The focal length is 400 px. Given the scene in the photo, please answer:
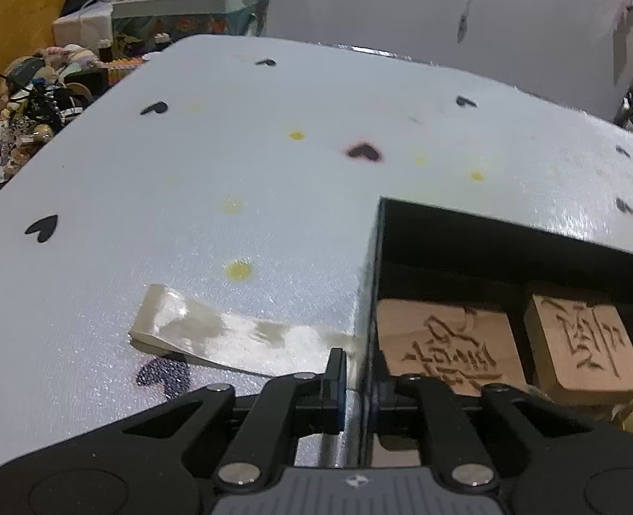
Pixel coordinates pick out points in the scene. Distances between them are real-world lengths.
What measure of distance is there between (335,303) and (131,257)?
0.131 meters

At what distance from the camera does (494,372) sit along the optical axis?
17.2 centimetres

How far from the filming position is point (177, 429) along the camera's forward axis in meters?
0.084

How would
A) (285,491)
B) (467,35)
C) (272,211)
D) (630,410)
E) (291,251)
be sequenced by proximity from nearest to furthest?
(285,491)
(630,410)
(291,251)
(272,211)
(467,35)

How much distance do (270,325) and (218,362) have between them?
3.6 cm

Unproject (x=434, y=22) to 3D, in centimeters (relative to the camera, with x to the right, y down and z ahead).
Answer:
(31.2, -65.9, 92.5)

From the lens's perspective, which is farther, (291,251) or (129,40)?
(129,40)

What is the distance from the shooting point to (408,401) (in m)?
0.099

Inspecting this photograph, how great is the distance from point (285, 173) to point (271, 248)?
79 mm

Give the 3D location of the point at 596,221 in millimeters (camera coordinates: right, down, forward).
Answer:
(262, -36, 302)

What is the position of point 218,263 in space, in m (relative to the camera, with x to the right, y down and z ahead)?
(-0.059, 0.004, 0.234)

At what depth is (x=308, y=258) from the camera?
0.242 m

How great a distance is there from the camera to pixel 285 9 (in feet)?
3.223

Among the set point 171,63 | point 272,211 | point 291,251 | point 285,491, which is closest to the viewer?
point 285,491

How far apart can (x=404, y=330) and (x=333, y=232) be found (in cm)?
9.5

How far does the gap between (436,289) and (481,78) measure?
0.443 m

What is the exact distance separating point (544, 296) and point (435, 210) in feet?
0.269

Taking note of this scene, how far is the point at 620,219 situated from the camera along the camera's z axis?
310 millimetres

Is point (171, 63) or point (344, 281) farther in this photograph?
point (171, 63)

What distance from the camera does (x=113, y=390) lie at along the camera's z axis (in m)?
0.171

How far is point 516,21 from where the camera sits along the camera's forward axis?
33.60 inches

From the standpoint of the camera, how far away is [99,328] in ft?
0.636

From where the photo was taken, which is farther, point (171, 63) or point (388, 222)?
point (171, 63)
